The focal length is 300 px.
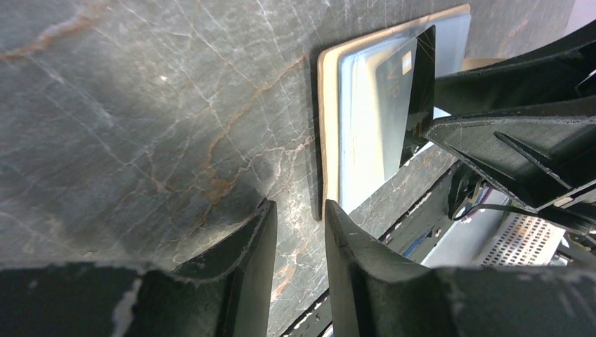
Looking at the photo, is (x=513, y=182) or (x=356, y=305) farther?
(x=513, y=182)

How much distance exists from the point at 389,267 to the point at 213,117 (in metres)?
0.08

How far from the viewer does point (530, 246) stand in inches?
25.58

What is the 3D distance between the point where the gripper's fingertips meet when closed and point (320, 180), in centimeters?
2.9

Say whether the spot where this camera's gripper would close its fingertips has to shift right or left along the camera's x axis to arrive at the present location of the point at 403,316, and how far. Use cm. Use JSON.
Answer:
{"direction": "right", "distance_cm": 1.7}

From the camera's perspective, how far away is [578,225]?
31.4cm

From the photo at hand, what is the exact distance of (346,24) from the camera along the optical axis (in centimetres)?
14.2

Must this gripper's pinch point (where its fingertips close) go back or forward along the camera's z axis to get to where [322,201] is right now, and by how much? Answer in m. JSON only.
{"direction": "forward", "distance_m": 0.031}

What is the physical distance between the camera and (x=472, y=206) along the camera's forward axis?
44.1 cm

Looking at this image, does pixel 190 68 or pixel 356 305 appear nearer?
pixel 356 305

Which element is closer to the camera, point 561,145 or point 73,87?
point 73,87

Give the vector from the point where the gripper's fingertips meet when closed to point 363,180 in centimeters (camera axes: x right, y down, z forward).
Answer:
(3.9, -1.2, 3.6)

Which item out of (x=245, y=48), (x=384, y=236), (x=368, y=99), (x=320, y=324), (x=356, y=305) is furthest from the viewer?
(x=384, y=236)

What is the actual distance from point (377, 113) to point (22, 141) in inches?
5.74

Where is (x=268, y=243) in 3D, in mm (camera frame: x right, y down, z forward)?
(-13, 28, 114)

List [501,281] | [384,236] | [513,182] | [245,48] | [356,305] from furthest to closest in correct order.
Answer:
[384,236], [513,182], [245,48], [356,305], [501,281]

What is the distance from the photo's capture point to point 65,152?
0.08 m

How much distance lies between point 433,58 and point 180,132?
0.526 ft

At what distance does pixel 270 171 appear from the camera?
0.14 meters

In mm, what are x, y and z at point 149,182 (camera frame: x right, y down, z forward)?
(-53, 5, 105)

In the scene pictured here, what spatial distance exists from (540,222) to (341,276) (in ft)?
2.67

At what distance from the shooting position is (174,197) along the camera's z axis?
0.11 meters

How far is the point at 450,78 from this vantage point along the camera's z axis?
0.19 meters

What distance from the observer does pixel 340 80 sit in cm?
13.9

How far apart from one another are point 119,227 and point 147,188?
0.053 feet

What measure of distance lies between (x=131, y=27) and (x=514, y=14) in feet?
1.14

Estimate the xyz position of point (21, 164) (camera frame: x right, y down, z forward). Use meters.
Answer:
(-0.074, -0.001, 0.079)
